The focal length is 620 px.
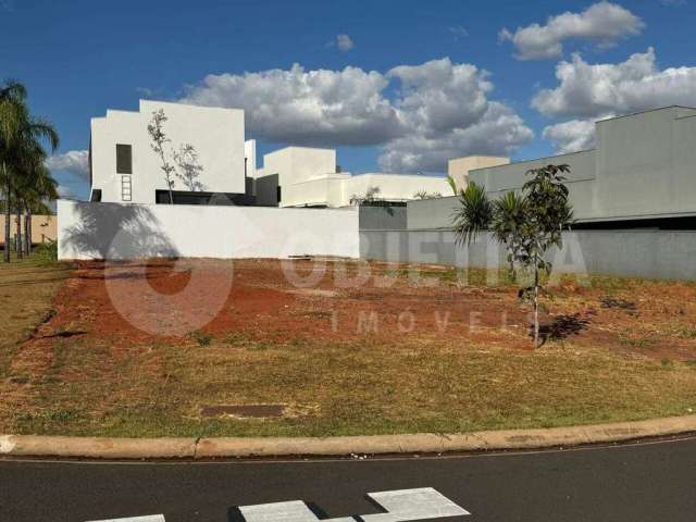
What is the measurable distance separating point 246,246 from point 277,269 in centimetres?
621

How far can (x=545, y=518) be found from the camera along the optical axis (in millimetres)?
4168

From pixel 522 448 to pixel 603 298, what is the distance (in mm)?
13454

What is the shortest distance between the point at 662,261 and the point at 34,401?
19819 millimetres

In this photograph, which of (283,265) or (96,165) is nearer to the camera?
(283,265)

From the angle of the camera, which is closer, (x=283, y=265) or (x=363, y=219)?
(x=283, y=265)

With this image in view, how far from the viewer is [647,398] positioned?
737 cm

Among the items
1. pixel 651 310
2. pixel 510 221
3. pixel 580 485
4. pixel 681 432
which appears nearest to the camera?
pixel 580 485

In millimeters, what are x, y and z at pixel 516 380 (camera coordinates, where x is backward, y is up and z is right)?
(-8148, -1562, 2203)

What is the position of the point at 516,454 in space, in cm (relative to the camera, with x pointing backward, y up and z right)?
(-562, -175, 152)

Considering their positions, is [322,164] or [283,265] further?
[322,164]

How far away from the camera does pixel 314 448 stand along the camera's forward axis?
18.0 ft

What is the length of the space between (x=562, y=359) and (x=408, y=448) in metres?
4.90

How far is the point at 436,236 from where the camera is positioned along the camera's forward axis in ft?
102

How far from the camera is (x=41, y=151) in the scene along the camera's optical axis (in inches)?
1213

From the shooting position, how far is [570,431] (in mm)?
6043

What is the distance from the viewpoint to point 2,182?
103 feet

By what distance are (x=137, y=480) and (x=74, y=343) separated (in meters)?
5.83

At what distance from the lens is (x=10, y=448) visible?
525 centimetres

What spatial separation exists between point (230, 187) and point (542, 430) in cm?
4015

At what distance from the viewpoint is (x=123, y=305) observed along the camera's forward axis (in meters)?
14.5

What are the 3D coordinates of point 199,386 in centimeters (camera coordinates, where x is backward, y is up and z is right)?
(-747, -151, -178)

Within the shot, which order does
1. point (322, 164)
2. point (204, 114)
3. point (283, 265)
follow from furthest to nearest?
point (322, 164) → point (204, 114) → point (283, 265)
